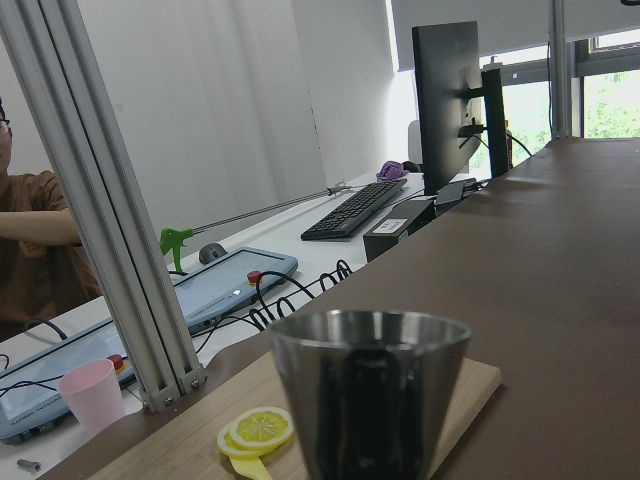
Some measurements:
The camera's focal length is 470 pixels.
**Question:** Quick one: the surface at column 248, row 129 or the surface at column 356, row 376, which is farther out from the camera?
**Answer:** the surface at column 248, row 129

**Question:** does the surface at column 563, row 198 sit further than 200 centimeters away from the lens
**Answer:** no

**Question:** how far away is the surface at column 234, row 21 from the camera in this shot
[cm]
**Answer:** 238.1 centimeters

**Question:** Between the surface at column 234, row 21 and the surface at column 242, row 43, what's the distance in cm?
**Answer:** 11.1 centimeters

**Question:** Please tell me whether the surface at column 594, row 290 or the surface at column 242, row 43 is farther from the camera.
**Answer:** the surface at column 242, row 43

